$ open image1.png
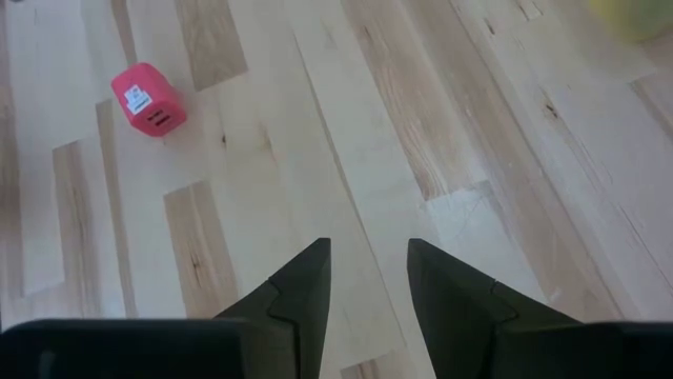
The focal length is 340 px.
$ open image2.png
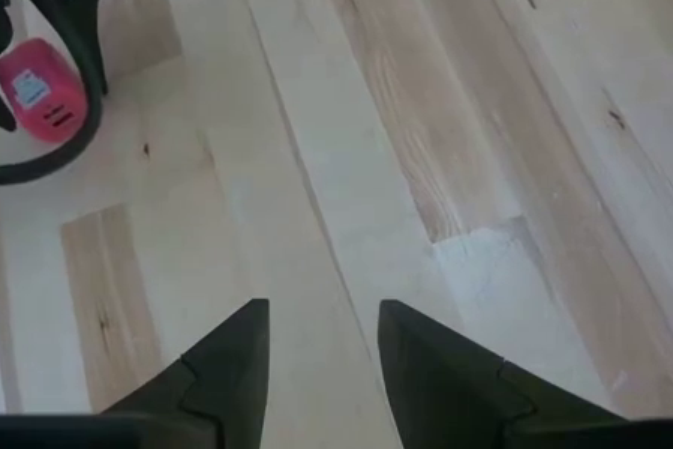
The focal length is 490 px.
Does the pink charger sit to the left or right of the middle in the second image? left
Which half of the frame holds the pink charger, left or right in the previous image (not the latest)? left
